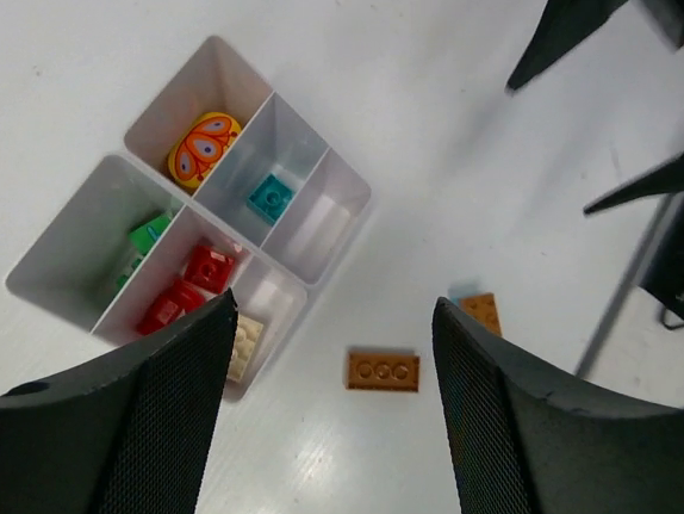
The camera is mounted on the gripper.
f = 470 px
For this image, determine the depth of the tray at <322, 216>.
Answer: roughly 42.0 centimeters
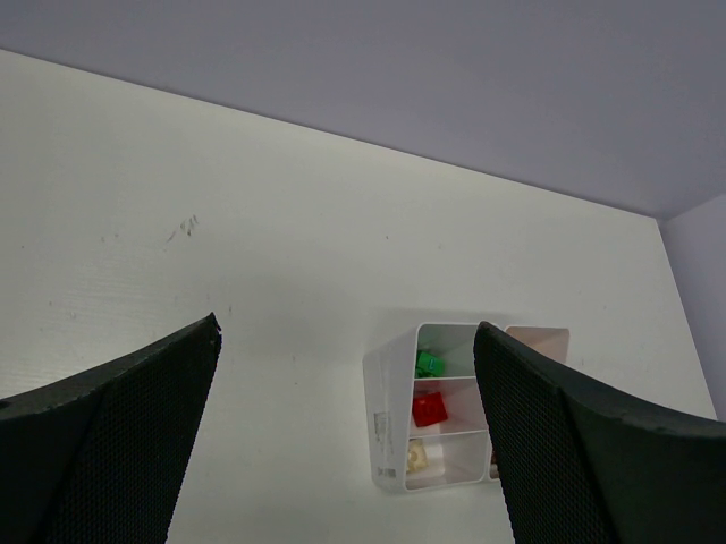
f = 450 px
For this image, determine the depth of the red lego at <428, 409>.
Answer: roughly 50.0 centimeters
